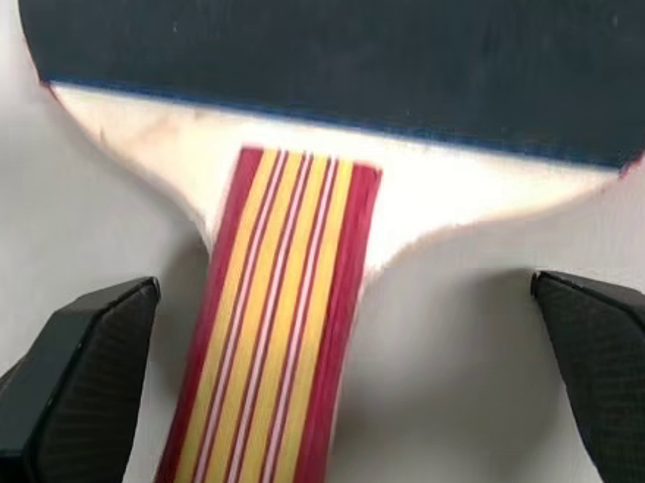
What distance is point [263, 432] from the camera at? Roughly is fine. approximately 8cm
What distance is point [255, 3] from the camera at? Roughly is fine. approximately 11cm
What distance is point [82, 110] from the camera at? Roughly is fine. approximately 10cm
